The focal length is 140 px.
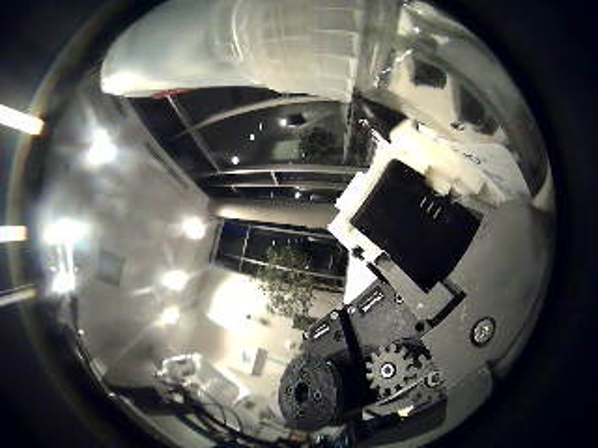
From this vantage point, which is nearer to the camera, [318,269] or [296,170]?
[296,170]

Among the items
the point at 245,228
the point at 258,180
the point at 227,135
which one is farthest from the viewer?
the point at 245,228

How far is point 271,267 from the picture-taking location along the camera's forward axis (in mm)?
2495

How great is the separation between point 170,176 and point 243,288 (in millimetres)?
3325

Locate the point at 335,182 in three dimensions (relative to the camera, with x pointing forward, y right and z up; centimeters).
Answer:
(289.8, 80.0, 80.7)

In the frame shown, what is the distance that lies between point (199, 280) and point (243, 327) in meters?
1.894

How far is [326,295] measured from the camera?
9.955ft

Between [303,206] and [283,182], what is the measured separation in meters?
0.702

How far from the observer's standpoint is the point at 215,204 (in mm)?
3670

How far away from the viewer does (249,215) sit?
3481 mm

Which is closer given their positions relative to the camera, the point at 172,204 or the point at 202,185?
the point at 172,204

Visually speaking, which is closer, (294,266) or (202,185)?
(294,266)

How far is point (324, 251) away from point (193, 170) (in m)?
4.213

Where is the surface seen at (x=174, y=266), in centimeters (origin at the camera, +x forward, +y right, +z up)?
(270.8, -302.8, -113.5)

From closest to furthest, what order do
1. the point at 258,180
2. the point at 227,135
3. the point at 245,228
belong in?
the point at 227,135, the point at 258,180, the point at 245,228

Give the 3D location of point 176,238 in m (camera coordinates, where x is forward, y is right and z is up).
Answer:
(2.808, -2.966, -0.440)

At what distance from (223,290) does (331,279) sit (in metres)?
2.924

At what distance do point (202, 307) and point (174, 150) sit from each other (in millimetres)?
4101

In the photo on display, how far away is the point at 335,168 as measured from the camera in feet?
7.871

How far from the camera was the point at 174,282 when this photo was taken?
2636 mm

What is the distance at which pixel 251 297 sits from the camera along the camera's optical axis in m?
3.168

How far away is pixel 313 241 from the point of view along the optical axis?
159.88 inches

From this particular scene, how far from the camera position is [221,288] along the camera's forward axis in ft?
10.993
